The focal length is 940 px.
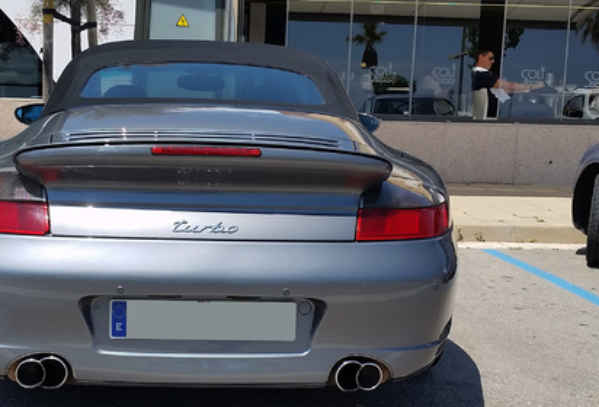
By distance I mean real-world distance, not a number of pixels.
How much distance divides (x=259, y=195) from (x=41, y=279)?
0.76 m

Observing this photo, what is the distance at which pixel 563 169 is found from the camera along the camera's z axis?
13654 mm

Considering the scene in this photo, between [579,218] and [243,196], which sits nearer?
[243,196]

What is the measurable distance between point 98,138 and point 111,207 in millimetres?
247

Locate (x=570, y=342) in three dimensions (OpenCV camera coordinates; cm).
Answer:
(143, 74, 503)

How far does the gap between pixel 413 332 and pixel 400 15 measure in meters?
11.3

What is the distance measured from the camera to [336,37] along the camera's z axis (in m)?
14.0

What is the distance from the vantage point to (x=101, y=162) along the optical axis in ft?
9.78

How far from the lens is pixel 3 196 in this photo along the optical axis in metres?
3.10

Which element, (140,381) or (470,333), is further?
(470,333)

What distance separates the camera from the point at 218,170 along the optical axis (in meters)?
3.07

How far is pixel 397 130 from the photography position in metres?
13.3

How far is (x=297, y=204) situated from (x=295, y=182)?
0.08m

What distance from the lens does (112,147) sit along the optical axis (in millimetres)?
3019

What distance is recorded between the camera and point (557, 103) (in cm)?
1431

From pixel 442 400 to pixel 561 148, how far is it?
33.9ft

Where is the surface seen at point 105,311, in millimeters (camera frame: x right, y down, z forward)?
(-635, 354, 3029)

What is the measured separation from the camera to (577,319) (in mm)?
5622

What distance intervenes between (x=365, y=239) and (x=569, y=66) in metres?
12.1

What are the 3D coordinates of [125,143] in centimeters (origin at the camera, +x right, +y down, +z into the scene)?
(-57, -20, 304)

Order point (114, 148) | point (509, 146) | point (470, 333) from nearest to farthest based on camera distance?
point (114, 148)
point (470, 333)
point (509, 146)

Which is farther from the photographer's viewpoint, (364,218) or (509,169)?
(509,169)

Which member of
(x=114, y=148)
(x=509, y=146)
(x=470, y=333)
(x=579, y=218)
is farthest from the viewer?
(x=509, y=146)
